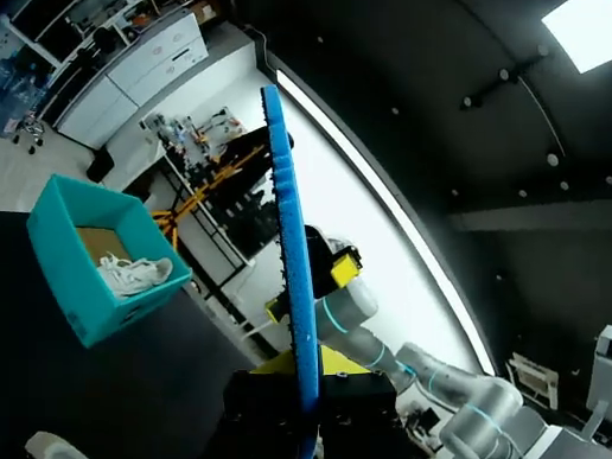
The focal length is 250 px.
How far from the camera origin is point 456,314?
343.8cm

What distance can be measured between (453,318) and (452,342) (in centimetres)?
44.5

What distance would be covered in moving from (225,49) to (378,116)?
2258 mm

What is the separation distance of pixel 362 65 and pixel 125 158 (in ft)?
10.12

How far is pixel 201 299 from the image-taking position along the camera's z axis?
89.9 centimetres

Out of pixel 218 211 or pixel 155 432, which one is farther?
pixel 218 211

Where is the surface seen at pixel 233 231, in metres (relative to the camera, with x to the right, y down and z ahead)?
(-0.814, 0.018, 2.722)

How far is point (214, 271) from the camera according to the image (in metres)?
3.09

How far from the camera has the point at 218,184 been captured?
7.857 feet

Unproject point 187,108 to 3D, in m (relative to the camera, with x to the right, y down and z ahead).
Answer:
(-1.670, -1.756, 2.996)

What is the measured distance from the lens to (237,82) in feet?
10.68

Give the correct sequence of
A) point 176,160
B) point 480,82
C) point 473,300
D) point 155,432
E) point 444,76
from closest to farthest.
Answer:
point 155,432 → point 480,82 → point 444,76 → point 176,160 → point 473,300

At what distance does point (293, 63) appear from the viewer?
9.822 ft

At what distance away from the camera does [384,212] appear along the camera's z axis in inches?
132.42

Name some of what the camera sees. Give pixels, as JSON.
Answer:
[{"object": "insole", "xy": [295, 305]}]

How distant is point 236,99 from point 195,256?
7.619ft

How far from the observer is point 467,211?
8.406ft

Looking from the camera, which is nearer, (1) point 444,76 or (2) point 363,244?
(1) point 444,76
